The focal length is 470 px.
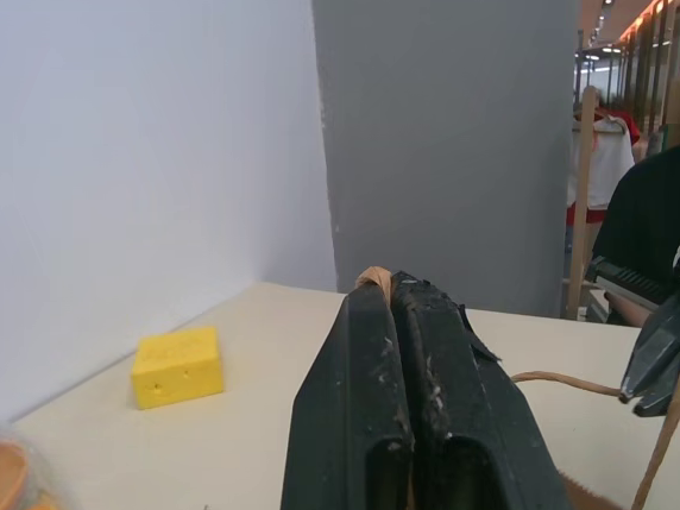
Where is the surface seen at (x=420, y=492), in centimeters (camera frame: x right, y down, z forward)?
(1.1, 3.2, 6.2)

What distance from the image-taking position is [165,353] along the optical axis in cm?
58.3

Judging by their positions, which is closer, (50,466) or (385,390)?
(385,390)

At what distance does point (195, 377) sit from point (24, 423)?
20.9 centimetres

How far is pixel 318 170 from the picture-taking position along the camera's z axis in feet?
3.41

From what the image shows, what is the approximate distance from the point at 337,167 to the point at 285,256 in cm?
23.8

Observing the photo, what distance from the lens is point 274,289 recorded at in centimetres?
89.1

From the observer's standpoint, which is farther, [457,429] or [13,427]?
[13,427]

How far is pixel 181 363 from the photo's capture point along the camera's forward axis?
55.7 centimetres

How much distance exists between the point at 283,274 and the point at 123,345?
36.8 centimetres

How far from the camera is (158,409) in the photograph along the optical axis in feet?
1.82

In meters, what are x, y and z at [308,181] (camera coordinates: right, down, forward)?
(-0.068, -0.158, 1.014)

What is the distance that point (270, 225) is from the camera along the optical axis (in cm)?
93.0

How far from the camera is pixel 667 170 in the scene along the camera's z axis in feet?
3.00

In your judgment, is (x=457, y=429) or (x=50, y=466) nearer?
(x=457, y=429)

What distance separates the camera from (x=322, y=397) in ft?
0.21

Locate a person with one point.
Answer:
[674, 197]
